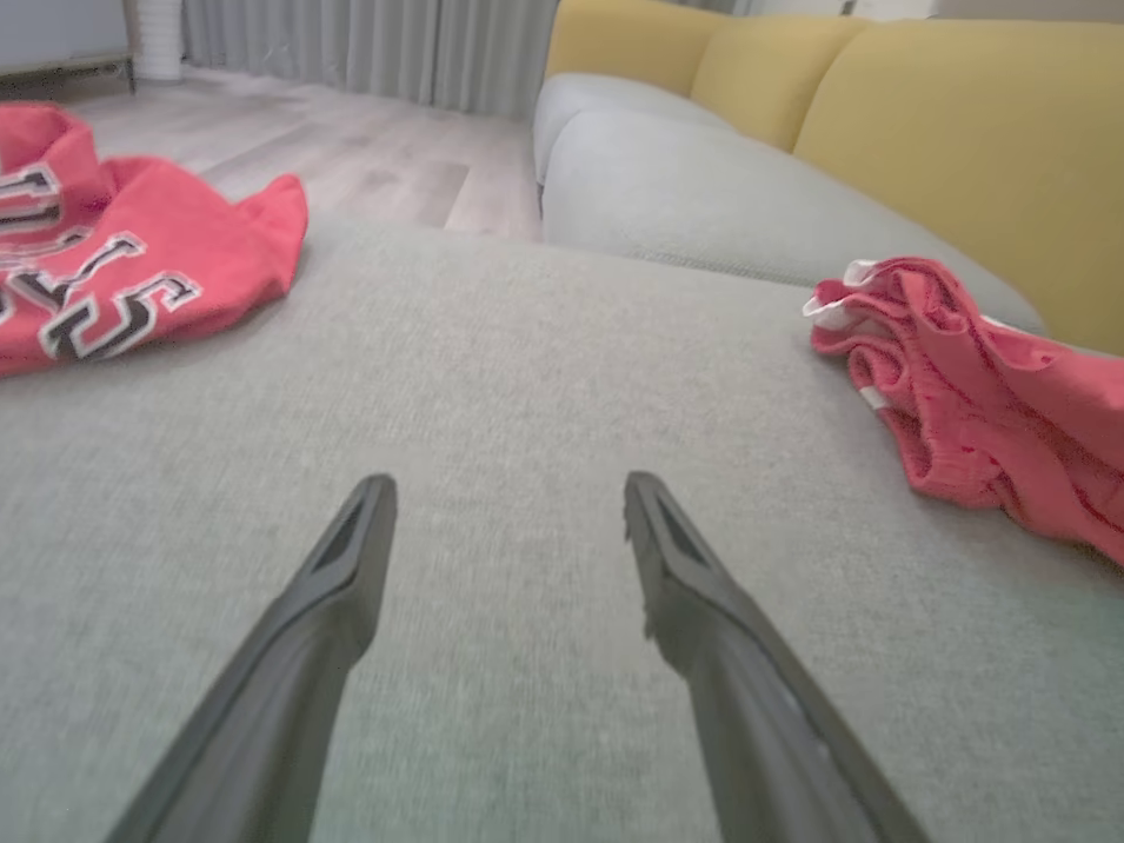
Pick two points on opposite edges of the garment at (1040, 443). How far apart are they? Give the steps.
Real size ≈ 6.4 cm
Edge pixels: (1008, 512), (1083, 354)
Size in the image = √((1083 - 1008)² + (512 - 354)²) = 175 px
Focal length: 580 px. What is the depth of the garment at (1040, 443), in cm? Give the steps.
Depth = focal length · real size / size in the image = 580 · 6.4 / 175 = 21.2 cm
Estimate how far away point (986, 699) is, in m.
0.167
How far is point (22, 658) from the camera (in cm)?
13.7
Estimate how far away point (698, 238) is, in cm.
63.4
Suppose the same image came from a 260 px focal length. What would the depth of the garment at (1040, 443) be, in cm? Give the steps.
Depth = focal length · real size / size in the image = 260 · 6.4 / 175 = 9.5 cm
